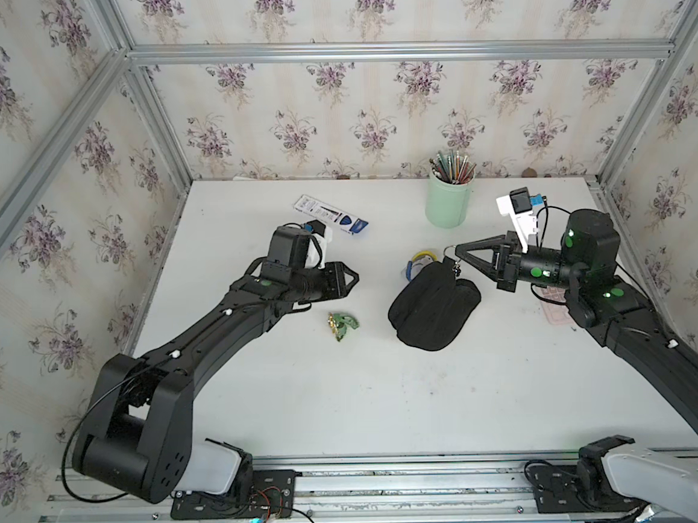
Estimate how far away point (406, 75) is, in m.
1.05
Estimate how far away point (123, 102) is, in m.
0.99
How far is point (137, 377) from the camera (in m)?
0.43
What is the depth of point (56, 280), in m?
0.79
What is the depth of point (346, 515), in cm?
73.8
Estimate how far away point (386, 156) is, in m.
1.22
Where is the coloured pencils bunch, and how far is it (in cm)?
(455, 169), 107.1 cm
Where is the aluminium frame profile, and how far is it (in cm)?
(132, 52), 95.0 cm
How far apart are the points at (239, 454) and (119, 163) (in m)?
0.68
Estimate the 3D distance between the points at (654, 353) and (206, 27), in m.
1.00
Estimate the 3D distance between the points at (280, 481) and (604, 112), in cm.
109.3
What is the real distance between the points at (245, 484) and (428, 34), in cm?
91.6
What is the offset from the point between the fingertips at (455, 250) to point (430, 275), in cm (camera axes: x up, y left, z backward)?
-4.4, 3.7, -3.6
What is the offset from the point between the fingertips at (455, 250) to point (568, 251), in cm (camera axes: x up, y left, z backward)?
0.5, -14.0, 9.8
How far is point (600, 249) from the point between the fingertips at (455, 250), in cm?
21.6
